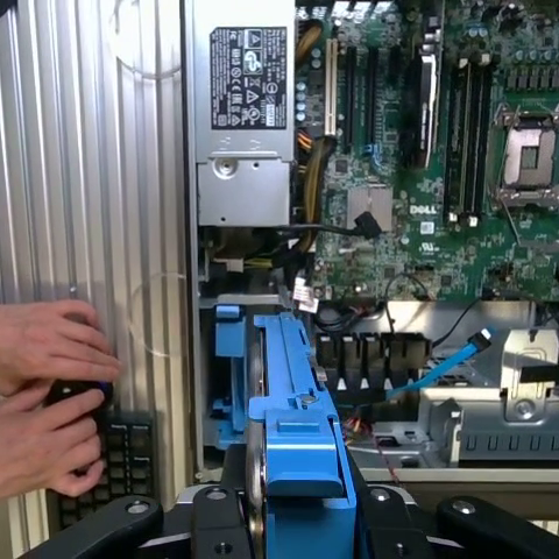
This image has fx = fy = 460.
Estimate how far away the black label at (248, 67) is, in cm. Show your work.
Real size ≈ 6.3 cm
Opposite edges: (248, 28), (248, 128)
Size in the image = 128 − 28 = 100 px
Depth = focal length × real size / size in the image = 460 × 6.3 / 100 = 29.0 cm
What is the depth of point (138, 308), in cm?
50.6
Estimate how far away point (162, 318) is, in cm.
50.4
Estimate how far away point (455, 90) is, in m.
0.43
